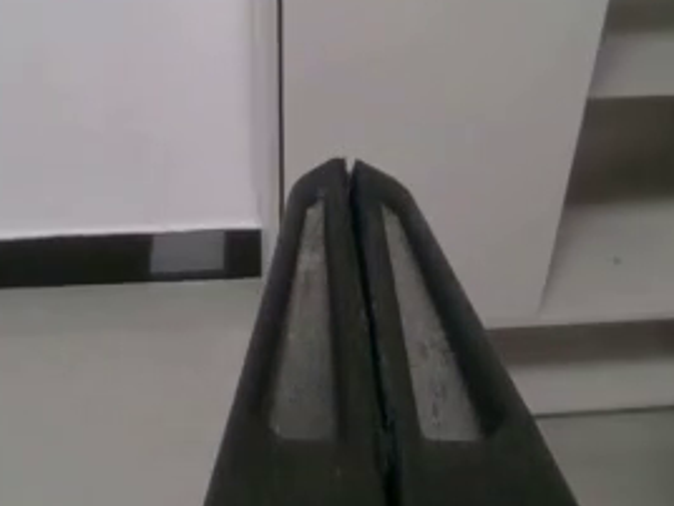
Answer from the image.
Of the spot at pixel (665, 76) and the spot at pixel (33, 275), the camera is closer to the spot at pixel (665, 76).
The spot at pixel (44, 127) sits 838 mm from the camera.
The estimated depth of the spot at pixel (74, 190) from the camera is 885 mm.
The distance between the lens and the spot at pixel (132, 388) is 844 mm.
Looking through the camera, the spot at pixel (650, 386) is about 892 mm away.
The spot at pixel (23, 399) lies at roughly 827 mm from the camera.
